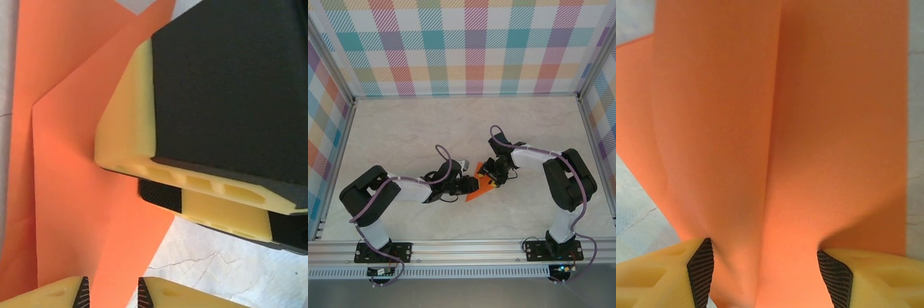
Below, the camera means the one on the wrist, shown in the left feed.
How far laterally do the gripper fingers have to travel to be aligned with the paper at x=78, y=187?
1.3cm to the left.
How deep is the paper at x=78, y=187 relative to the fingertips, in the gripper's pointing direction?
3.4cm in the pointing direction.
